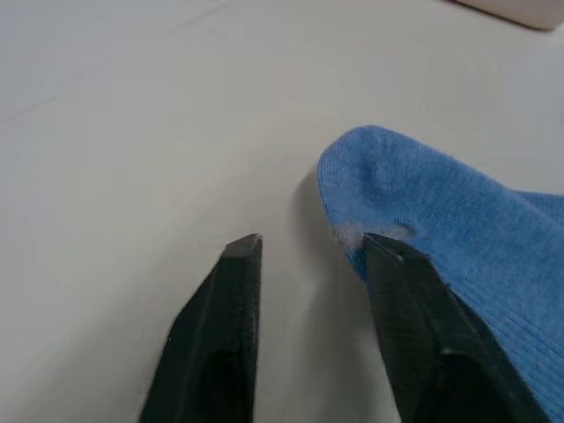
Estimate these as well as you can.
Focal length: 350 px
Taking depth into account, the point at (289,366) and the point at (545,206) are four inches apart.
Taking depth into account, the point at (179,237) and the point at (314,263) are two inches apart.
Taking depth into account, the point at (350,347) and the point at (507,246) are two inches apart.
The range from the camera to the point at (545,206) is five inches.
